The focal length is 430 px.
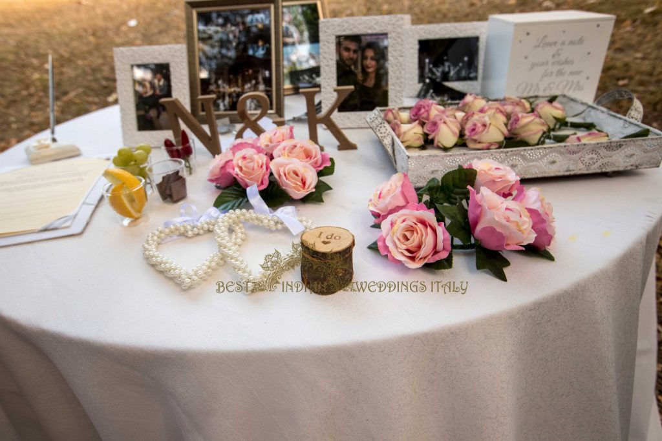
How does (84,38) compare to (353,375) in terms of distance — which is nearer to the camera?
(353,375)

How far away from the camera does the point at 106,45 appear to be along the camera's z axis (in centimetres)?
442

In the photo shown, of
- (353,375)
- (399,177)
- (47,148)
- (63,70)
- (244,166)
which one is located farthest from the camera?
(63,70)

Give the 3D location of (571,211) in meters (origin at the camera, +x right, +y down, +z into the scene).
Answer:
(0.49, -0.02, 0.88)

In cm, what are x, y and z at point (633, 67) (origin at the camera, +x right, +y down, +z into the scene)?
(229, -116, 326)

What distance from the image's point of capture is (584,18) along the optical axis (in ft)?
4.49

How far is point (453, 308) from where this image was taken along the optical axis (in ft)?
2.09

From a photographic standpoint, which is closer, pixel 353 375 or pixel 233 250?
pixel 353 375

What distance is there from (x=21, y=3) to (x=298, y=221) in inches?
237

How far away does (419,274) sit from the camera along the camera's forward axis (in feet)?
2.36

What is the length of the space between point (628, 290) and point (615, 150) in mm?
366

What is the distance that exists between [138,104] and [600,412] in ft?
4.54

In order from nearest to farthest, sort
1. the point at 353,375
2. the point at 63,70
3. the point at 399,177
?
the point at 353,375 → the point at 399,177 → the point at 63,70

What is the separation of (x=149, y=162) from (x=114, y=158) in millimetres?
112

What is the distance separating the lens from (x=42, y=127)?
12.6 feet

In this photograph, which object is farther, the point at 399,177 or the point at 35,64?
the point at 35,64

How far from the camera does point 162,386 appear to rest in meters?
0.64

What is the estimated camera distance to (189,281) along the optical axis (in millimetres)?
713

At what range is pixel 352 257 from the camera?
0.68 metres

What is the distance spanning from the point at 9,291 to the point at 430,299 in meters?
0.70

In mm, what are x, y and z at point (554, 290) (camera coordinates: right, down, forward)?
(341, 107, 659)

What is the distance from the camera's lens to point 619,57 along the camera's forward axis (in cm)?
334

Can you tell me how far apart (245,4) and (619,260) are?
1210 mm
